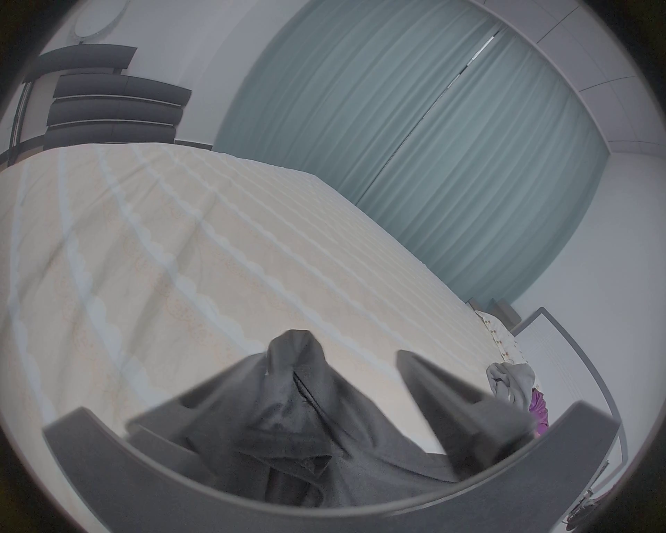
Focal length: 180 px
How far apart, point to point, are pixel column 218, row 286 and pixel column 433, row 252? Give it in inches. 57.8 inches
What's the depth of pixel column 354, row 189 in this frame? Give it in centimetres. 130.4 centimetres
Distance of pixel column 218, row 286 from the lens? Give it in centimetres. 15.3 centimetres
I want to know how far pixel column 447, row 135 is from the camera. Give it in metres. 0.964 metres
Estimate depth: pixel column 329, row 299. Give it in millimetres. 241 millimetres
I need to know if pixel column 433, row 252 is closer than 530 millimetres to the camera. nope
